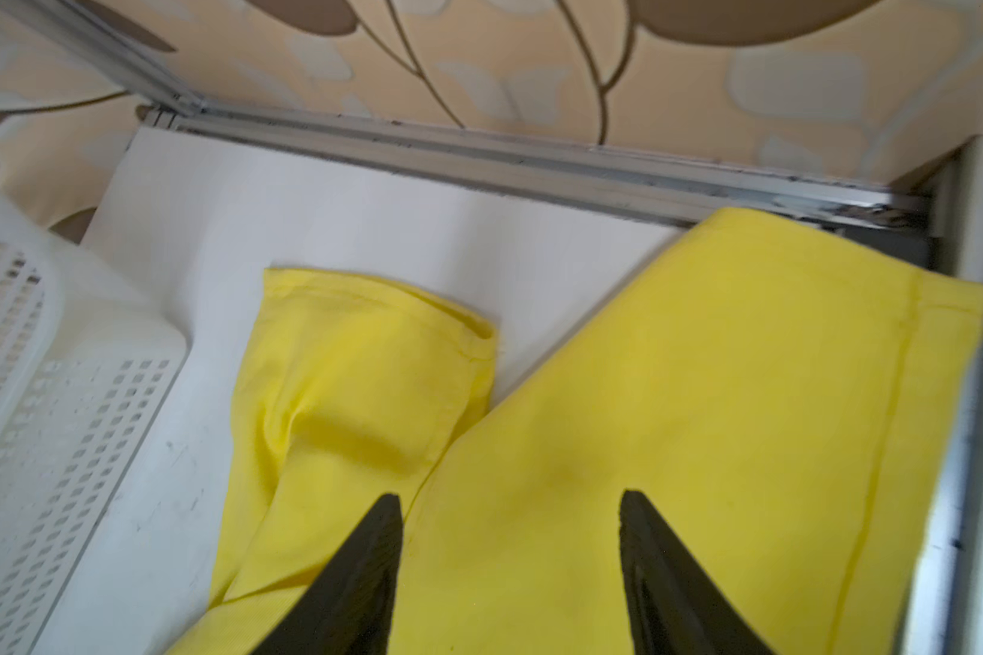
Query: Tell the distance of the fingers tips to the white perforated basket at (x=50, y=356).
A: 294 centimeters B: 65 centimeters C: 30 centimeters D: 138 centimeters
Result: C: 30 centimeters
